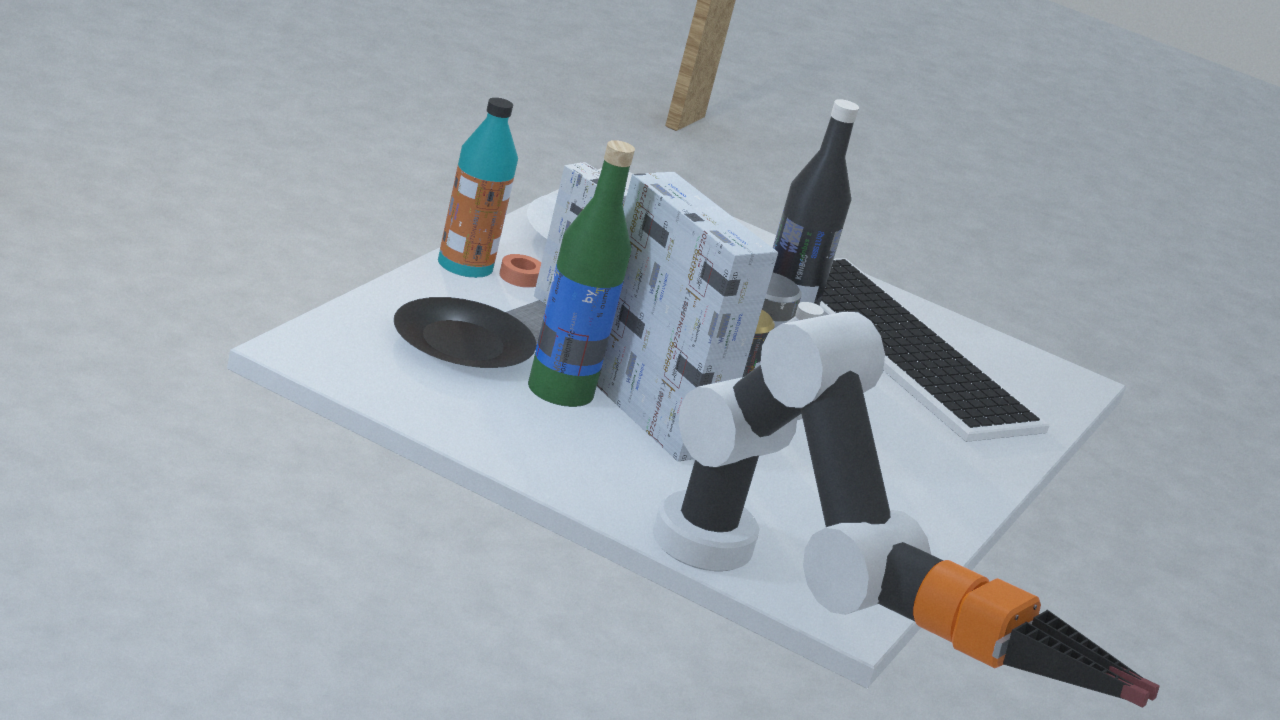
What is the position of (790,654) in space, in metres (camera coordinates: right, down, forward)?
(0.229, 0.448, 3.396)

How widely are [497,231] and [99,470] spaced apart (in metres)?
1.011

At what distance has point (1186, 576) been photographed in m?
3.905

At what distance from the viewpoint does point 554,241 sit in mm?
2655

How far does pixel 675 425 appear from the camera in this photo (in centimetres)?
241.7

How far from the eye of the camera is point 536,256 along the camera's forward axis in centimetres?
280.7

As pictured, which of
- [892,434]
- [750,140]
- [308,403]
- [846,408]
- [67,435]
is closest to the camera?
[846,408]

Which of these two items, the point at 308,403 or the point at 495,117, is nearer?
the point at 308,403

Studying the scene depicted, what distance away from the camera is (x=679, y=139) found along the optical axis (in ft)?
17.056

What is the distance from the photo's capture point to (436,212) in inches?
177.99

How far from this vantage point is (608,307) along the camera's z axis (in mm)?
2433

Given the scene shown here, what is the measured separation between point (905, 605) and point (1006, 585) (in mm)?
91

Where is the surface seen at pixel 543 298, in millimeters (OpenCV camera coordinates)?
(-116, -74, 2686)

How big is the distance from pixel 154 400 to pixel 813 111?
241.5 centimetres

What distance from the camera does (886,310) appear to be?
286.9 centimetres

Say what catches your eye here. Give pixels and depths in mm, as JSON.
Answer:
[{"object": "box", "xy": [681, 303], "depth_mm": 2388}]

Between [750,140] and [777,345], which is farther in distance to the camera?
[750,140]

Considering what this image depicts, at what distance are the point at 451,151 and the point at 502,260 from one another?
2.129 m
